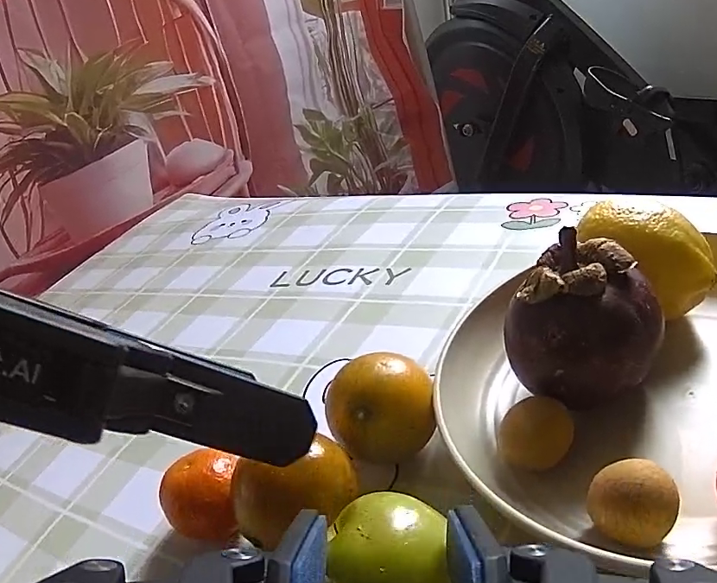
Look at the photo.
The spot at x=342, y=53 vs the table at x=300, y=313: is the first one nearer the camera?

No.

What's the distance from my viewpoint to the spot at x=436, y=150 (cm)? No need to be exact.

123 cm.

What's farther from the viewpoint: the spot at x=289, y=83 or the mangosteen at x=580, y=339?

The spot at x=289, y=83.

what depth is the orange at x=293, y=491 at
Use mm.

196 mm.

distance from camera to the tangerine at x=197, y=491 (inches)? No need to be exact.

9 in.

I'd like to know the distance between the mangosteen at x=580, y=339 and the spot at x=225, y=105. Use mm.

698 mm.

